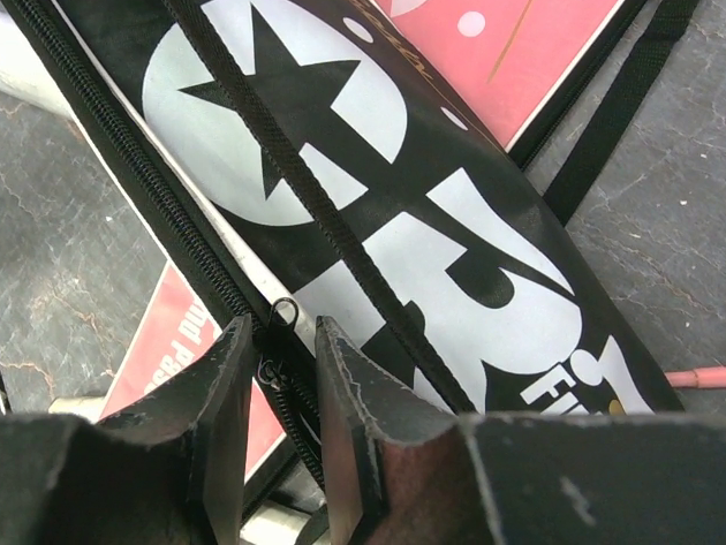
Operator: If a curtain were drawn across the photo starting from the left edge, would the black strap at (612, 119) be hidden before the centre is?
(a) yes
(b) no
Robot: (b)
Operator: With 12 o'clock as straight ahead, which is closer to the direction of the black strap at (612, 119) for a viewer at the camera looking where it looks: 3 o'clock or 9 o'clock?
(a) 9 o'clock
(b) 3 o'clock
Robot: (b)
